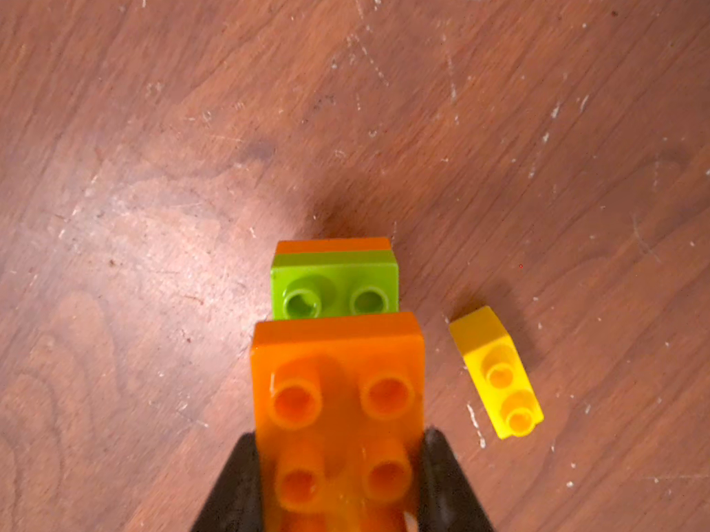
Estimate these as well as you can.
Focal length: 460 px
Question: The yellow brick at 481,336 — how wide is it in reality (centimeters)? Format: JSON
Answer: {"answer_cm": 1.5}

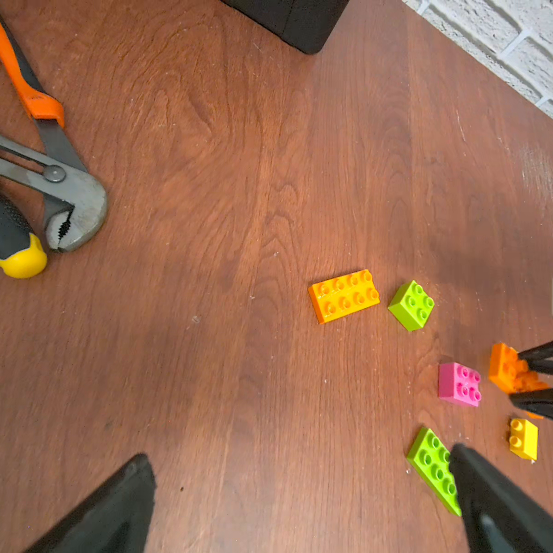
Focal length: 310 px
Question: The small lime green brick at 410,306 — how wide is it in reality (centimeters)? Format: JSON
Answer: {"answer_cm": 3.8}

